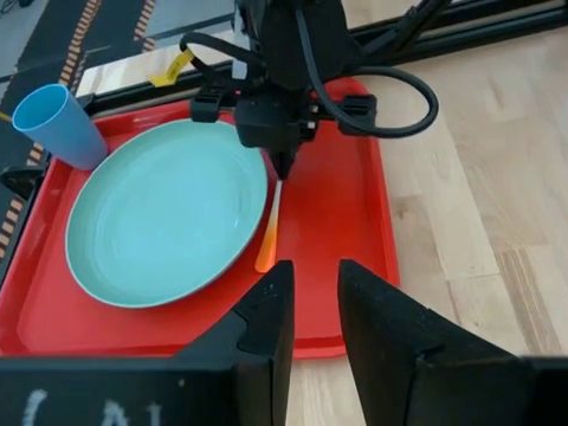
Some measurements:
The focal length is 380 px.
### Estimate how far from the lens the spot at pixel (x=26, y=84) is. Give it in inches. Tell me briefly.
About 97.1 inches.

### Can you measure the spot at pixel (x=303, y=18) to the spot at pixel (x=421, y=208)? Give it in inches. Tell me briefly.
~9.0 inches

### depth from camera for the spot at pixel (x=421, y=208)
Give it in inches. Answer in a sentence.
The spot at pixel (x=421, y=208) sits about 15.4 inches away.

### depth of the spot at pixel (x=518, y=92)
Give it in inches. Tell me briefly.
Maybe 17.2 inches.

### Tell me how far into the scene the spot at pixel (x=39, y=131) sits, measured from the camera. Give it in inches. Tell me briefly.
About 18.2 inches from the camera.

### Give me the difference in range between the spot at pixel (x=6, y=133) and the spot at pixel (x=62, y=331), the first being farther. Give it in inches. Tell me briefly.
Something like 70.9 inches.

